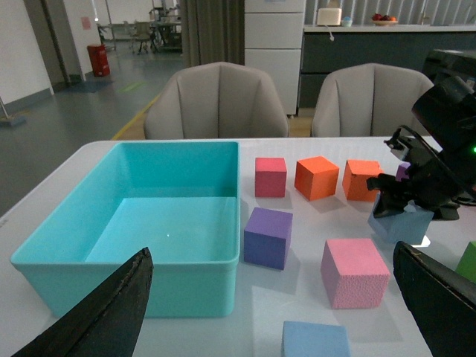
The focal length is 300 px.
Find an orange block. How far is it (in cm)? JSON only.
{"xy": [316, 174], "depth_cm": 54.0}
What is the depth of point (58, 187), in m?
0.634
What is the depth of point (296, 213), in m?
0.540
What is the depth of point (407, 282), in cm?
9.2
